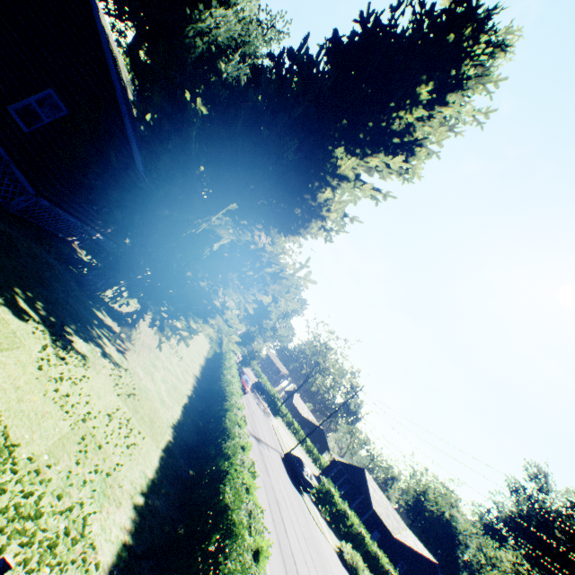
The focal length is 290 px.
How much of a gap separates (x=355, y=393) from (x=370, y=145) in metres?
28.8

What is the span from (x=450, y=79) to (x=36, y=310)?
1913cm

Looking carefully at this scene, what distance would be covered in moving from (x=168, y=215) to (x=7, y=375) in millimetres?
5530

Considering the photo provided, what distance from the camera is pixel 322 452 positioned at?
244ft

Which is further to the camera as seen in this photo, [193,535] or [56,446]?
[193,535]

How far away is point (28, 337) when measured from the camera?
6.54 m

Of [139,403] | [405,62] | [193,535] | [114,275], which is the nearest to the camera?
[193,535]

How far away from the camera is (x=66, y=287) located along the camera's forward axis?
1000 cm

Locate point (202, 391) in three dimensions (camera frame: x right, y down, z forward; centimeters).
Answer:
(-521, 637, 1764)

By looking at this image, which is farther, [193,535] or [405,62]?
[405,62]

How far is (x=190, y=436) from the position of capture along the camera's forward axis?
1132 centimetres

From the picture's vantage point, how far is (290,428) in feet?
217

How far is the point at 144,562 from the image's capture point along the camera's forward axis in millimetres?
5340

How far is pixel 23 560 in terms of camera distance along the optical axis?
368 centimetres

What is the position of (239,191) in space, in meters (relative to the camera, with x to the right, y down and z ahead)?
(-2.04, -4.06, 12.20)

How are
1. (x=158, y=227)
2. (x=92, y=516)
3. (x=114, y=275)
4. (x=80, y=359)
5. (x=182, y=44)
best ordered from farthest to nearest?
(x=182, y=44)
(x=114, y=275)
(x=158, y=227)
(x=80, y=359)
(x=92, y=516)

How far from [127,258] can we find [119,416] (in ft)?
19.8

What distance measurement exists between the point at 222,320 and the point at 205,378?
9.92m

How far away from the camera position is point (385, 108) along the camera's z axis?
12.2m

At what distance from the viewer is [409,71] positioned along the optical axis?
1296 cm

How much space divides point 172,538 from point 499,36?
27.3 m

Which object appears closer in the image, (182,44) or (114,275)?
(114,275)

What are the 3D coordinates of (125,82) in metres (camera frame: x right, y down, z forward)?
(-6.81, -8.62, 12.07)
